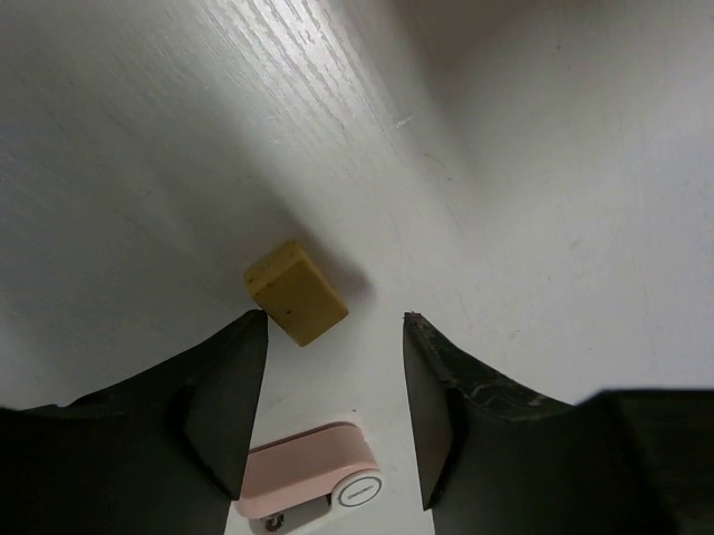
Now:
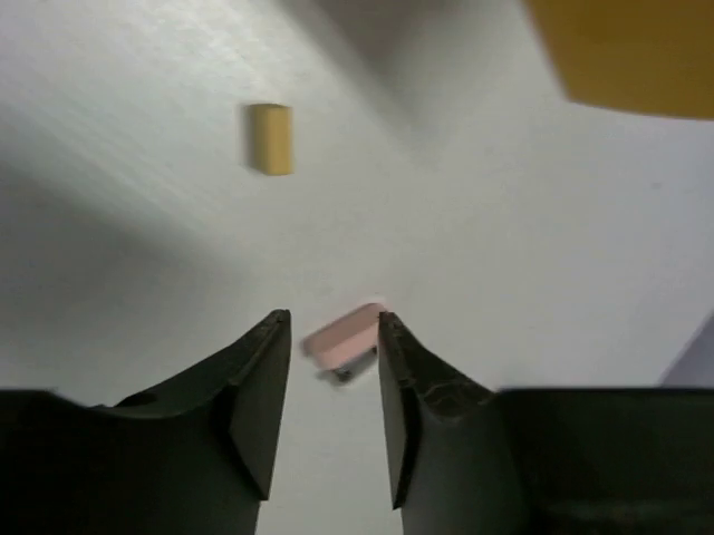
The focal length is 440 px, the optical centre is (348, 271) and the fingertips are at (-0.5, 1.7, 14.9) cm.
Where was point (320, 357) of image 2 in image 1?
[243, 504]
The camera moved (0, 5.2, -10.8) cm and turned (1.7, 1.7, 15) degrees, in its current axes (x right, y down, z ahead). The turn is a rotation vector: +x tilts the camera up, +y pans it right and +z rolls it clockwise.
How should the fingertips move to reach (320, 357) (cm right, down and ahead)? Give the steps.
In image 1: (243, 504)
Lens distortion: small
Without the rotation = (243, 504) rotated by (-1.7, -1.7, -15) degrees = (295, 544)
Shift in y = 544 - 357 = 187 px
Pixels from centre = 544 - 271 = 273 px
Depth = (focal length * move down - pixels from centre * move ahead) / shift = (440 * 5.2 - 273 * (-10.8)) / 187 = (2288 - (-2948.4)) / 187 = 5236.4 / 187 = 28.0 cm
Right of the camera = (x - centre x) * depth / focal length = (320 - 348) * 28.0 / 440 = -1.8 cm
Down from the camera = (y - centre y) * depth / focal length = (357 - 271) * 28.0 / 440 = 5.5 cm
Offset = (right, down, depth) - fingertips = (-1.8, 5.5, 28.0) - (-0.5, 1.7, 14.9) = (-1.3, 3.8, 13.1) cm
Would closing now pinch that exact spot? no
